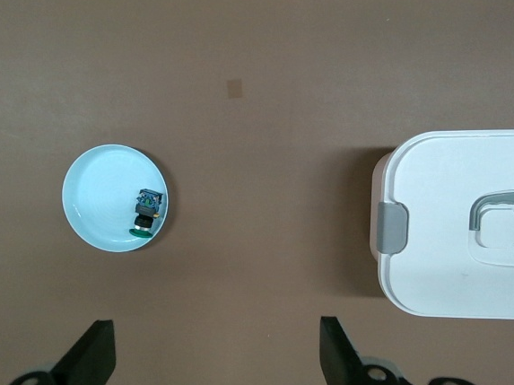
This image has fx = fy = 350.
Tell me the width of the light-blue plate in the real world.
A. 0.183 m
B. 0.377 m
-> A
